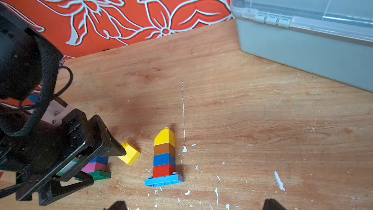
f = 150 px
end effector lateral offset to the blue tower at (164, 157) ... 5.9 cm to the left
fingers to the blue tower at (164, 157) forward along the approach axis ... 17.0 cm
